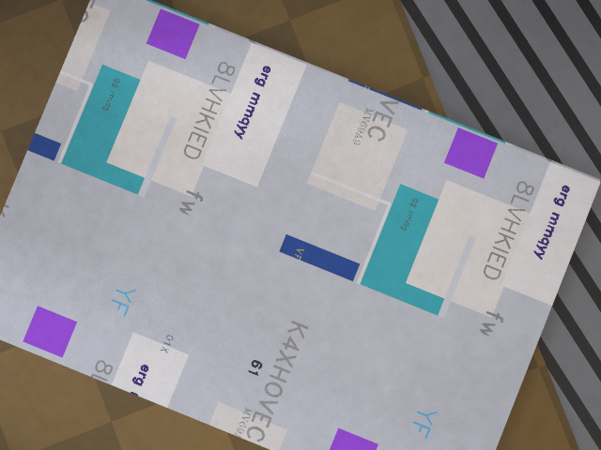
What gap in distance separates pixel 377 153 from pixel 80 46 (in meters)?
0.11

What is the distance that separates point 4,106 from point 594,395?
0.25m

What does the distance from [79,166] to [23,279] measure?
0.141 feet

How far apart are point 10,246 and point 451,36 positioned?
179 millimetres

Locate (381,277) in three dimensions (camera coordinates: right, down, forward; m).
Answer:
(0.027, 0.018, 0.204)

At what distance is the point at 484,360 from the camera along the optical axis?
20.3 centimetres

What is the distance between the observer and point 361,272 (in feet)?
0.67

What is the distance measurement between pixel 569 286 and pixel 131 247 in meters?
0.16

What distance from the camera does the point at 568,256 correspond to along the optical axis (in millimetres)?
204

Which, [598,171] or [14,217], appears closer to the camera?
[14,217]

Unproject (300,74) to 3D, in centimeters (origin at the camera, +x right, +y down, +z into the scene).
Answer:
(0.0, -5.1, 20.6)

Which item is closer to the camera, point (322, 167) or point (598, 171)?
point (322, 167)

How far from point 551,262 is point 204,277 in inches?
4.63

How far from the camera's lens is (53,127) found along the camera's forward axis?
0.673 feet

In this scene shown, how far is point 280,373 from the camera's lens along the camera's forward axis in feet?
0.67

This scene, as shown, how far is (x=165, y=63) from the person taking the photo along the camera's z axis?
0.675ft

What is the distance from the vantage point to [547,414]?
228 millimetres

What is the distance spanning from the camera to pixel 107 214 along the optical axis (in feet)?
0.67

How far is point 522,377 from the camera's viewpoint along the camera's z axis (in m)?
0.20

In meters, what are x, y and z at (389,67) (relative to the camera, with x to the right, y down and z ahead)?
(0.034, -0.061, 0.232)
